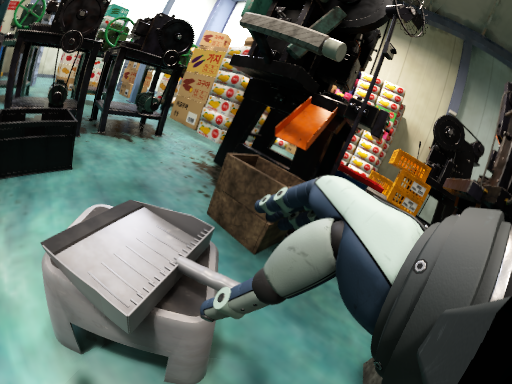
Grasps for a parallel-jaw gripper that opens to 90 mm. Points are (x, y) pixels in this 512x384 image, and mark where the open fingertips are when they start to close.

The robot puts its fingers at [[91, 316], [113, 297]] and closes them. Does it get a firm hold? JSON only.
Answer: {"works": true}

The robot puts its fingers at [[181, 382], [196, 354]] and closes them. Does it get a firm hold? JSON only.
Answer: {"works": false, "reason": "misses"}

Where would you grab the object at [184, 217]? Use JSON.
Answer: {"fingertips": [[162, 269], [170, 295]]}

